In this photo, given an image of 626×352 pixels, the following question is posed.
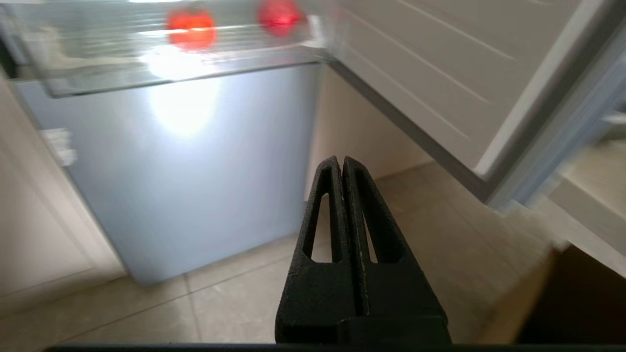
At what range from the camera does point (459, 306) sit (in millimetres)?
1185

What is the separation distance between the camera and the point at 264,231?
118.9cm

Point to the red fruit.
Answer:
(279, 15)

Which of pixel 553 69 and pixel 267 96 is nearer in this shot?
pixel 553 69

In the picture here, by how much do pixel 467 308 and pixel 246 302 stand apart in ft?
2.673

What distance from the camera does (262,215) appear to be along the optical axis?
43.98 inches

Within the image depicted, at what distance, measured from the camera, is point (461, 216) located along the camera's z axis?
4.868 ft

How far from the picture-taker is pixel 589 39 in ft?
0.951

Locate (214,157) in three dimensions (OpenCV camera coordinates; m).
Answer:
(-0.268, -0.050, 0.851)

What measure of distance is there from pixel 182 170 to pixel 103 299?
612 millimetres

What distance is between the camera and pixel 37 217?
0.821m

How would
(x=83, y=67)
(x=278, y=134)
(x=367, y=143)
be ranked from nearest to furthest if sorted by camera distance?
(x=83, y=67) → (x=278, y=134) → (x=367, y=143)

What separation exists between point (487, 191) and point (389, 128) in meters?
0.900

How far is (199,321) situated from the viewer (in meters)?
1.049

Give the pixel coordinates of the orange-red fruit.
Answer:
(190, 29)

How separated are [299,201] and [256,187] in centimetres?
20.8

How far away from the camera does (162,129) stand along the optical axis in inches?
28.58

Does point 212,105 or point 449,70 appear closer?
point 449,70

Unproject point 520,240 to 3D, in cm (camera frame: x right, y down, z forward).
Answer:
(92.9, 28.9, 142.5)
